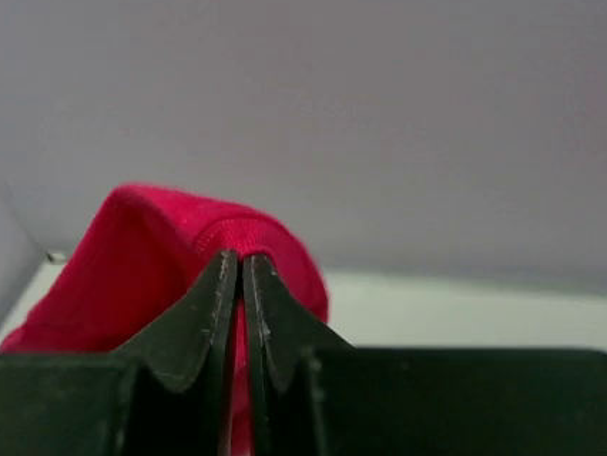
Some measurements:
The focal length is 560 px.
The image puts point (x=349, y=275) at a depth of 85 cm.
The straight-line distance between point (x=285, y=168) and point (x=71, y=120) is 32 cm.
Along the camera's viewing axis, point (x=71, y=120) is 76 cm out.
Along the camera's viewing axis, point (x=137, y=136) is 76 cm out.
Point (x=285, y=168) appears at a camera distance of 74 cm.
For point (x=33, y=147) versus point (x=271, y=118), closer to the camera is point (x=271, y=118).
